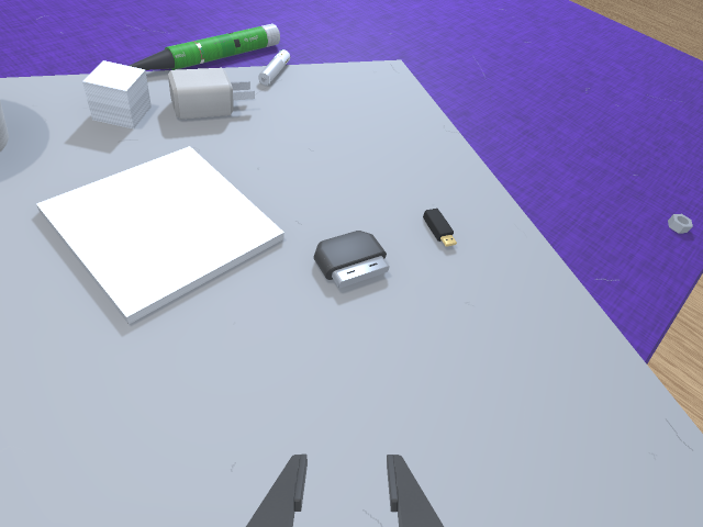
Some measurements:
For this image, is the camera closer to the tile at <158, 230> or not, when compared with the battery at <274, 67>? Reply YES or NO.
YES
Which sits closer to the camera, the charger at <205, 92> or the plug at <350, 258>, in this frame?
the plug
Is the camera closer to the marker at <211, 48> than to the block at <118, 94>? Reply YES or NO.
NO
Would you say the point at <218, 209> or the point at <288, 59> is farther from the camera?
the point at <288, 59>
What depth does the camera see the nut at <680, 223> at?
359 millimetres
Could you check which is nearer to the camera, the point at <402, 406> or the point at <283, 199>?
the point at <402, 406>
